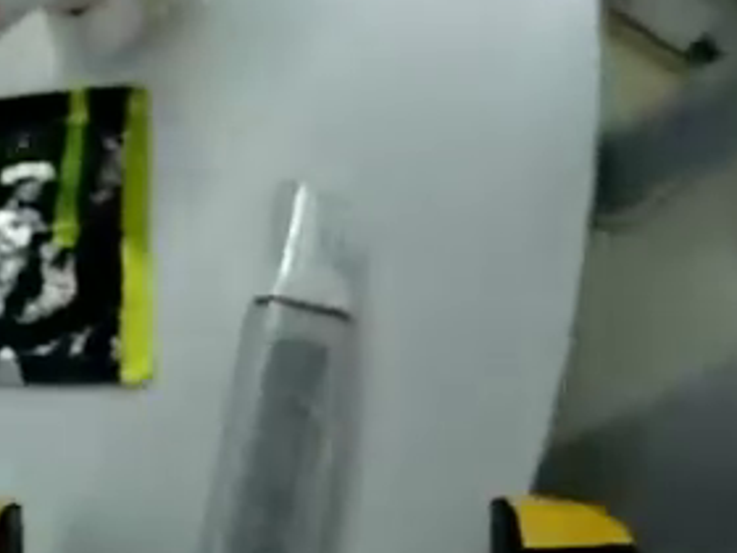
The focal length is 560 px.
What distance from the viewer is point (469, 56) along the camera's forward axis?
258 mm

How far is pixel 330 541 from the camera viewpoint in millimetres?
142

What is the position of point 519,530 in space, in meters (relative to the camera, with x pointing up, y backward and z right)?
(-0.048, -0.098, 0.031)

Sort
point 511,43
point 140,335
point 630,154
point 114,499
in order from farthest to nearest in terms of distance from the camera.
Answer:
1. point 511,43
2. point 630,154
3. point 140,335
4. point 114,499

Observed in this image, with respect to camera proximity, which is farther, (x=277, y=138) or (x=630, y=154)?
(x=630, y=154)

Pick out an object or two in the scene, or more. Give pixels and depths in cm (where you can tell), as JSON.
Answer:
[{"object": "round white table", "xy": [448, 69], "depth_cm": 24.9}, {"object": "clear cap", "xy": [311, 259]}]

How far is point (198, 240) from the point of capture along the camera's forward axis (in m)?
0.175

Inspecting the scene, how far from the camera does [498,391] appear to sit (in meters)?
0.177

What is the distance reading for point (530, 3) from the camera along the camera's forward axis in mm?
305

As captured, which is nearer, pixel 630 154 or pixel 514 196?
pixel 514 196

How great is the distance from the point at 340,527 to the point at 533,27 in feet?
0.905

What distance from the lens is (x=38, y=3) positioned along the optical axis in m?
0.212

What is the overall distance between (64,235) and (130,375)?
5.3cm

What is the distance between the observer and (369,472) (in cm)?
15.5

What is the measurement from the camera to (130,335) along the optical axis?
0.501ft

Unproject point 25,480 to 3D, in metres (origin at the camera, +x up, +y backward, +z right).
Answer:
(-0.058, -0.125, -0.092)

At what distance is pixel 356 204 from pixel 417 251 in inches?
1.07

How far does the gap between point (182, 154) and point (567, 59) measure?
217 millimetres
